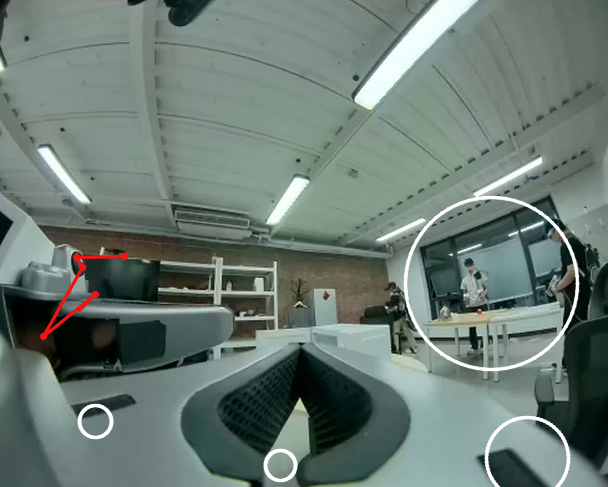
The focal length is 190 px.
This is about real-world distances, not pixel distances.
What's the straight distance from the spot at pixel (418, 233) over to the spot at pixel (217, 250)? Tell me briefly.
16.7 feet or so.
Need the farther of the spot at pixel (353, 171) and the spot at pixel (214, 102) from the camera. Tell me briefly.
The spot at pixel (353, 171), it's more distant.
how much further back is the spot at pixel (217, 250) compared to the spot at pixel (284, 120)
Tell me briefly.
That's about 6.2 feet.
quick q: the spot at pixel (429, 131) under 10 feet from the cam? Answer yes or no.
Yes.
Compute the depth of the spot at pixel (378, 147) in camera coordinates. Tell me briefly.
Roughly 6.9 feet.
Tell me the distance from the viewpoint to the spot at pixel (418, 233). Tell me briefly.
I'd say 15.8 feet.
